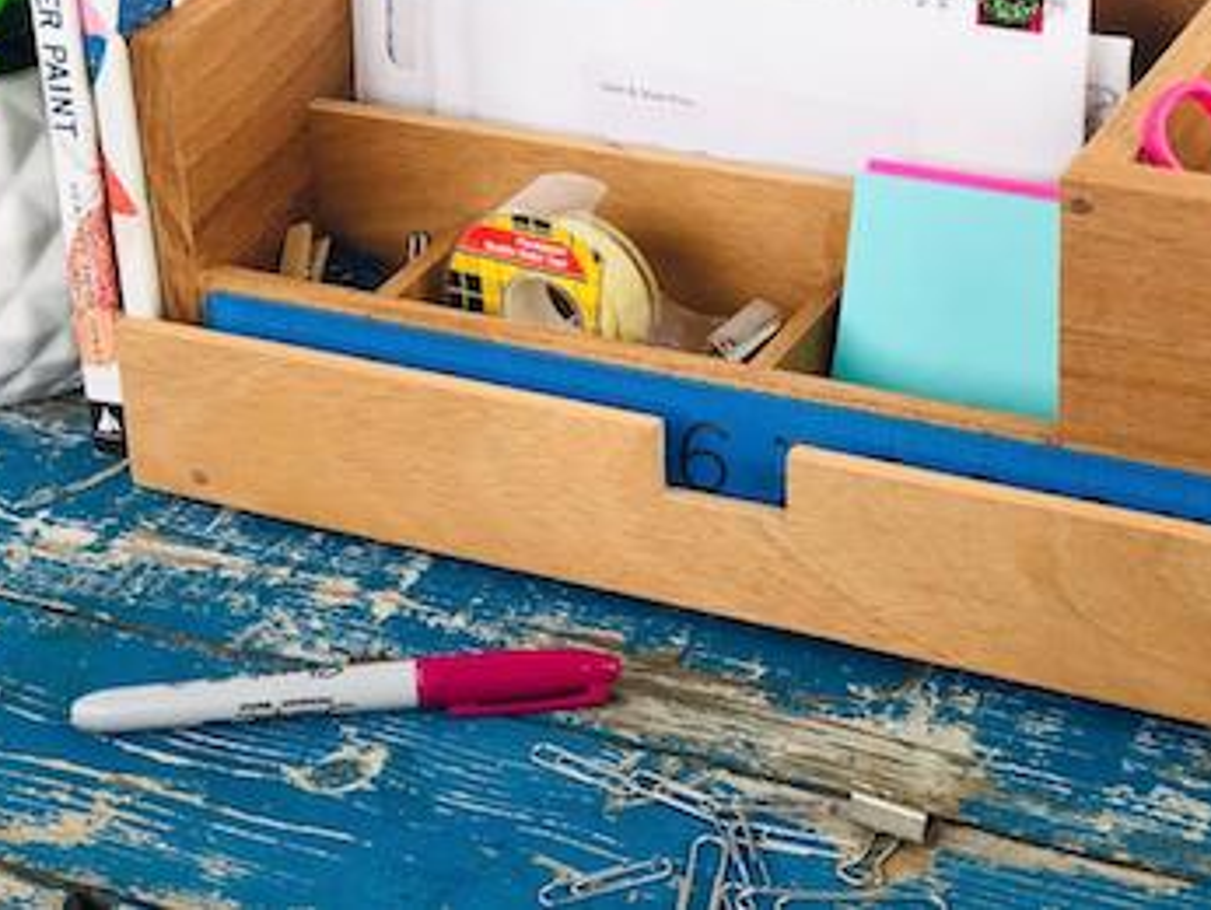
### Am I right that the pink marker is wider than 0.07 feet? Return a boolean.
false

